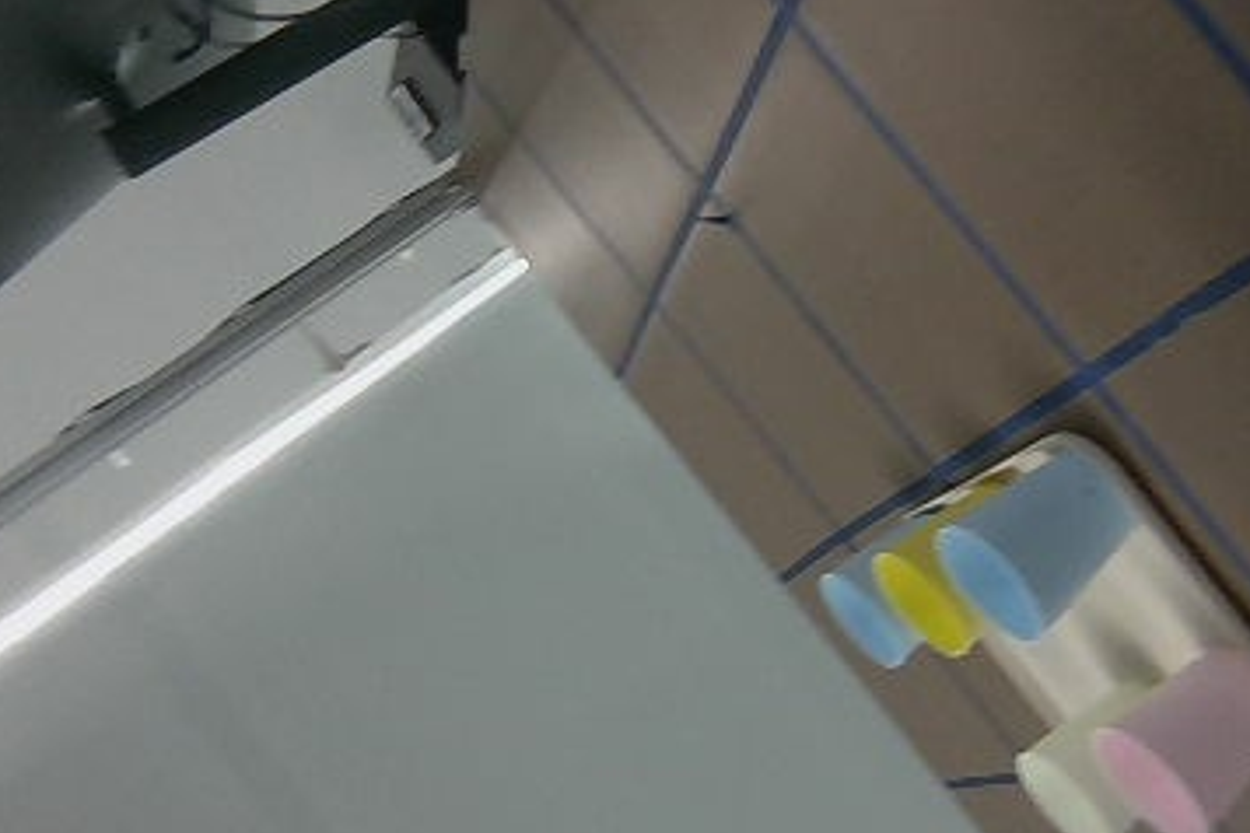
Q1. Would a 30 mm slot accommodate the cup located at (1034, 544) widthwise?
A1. No.

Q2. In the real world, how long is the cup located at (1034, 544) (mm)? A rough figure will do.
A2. 99

